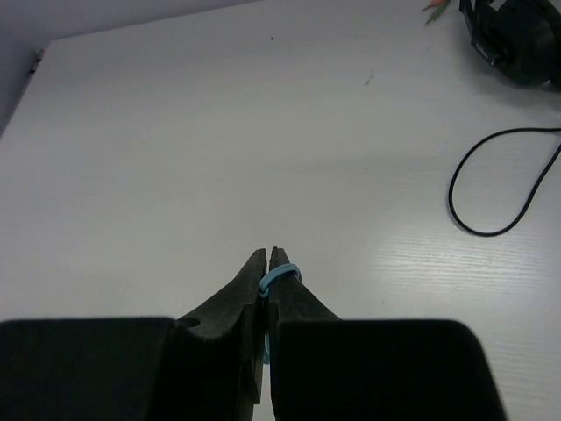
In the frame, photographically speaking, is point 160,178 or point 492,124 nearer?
point 492,124

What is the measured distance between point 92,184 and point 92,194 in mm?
17

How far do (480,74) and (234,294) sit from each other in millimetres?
416

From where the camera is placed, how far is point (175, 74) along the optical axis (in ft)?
1.785

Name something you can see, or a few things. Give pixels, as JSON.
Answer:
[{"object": "thin blue cable", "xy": [277, 268]}, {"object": "loose black cable", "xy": [451, 195]}]

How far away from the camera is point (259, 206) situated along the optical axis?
403mm

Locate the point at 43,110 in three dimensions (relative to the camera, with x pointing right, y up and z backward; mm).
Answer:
(-427, 182, -612)

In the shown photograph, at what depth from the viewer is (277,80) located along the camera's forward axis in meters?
0.474

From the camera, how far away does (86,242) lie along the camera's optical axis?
45.9 cm

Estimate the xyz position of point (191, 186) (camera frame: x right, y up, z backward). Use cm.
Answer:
(-11.6, 3.4, -44.5)

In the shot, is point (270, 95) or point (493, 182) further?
point (270, 95)

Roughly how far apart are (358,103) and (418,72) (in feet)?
0.261

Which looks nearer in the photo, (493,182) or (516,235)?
(516,235)

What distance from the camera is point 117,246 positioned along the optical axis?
1.451 ft

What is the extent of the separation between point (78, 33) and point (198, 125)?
0.421m

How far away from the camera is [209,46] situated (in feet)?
1.790

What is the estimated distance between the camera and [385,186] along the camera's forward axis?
368 mm

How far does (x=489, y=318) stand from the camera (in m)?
0.293
